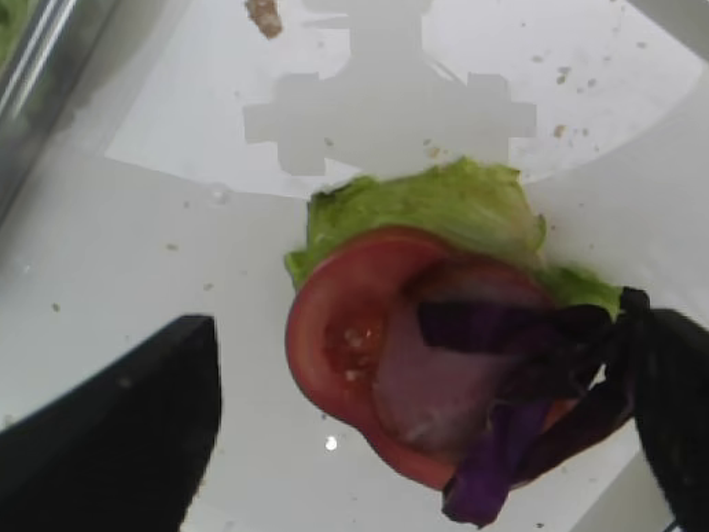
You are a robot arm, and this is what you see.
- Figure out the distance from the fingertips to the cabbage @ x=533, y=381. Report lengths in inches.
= 2.5
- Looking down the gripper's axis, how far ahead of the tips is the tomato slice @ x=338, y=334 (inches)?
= 2.5
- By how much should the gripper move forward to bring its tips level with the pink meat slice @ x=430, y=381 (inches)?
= 2.1
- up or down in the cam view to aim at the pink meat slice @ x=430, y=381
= down
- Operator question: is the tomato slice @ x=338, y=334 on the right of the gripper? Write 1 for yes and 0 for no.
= 0
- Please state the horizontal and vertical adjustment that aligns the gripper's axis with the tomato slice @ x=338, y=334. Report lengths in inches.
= left by 1.0 / down by 1.4
